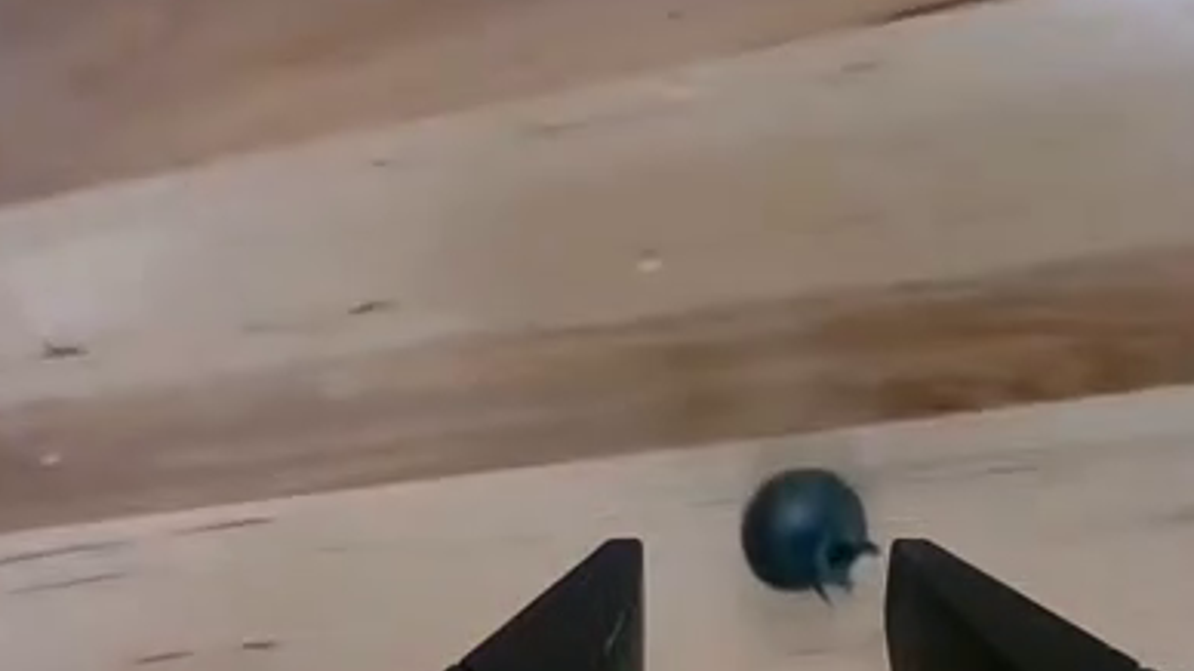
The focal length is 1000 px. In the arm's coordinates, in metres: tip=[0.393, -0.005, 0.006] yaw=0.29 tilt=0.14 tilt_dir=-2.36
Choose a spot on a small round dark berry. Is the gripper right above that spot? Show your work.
Small round dark berry: at (804, 527)
Where the gripper would land: (788, 534)
Offset right in the picture ≈ 0.002 m
Offset up in the picture ≈ 0.000 m
Picture right, in the arm's axes = (cos(yaw), sin(yaw)) = (cos(0.29), sin(0.29)) = (0.958, 0.286)
Picture up, in the arm's axes = (-sin(yaw), cos(yaw)) = (-0.286, 0.958)
Move = offset right × picture right + offset up × picture up = 0.002 × (0.958, 0.286) + 0.000 × (-0.286, 0.958) = (0.002, 0.001) m
New position = tip + move = (0.393, -0.005) + (0.002, 0.001) = (0.395, -0.004) m
Length of the move = √(0.002² + 0.001²) = 0.002 m
Lined up (within 0.02 m)? 0.002 < 0.02, so yes
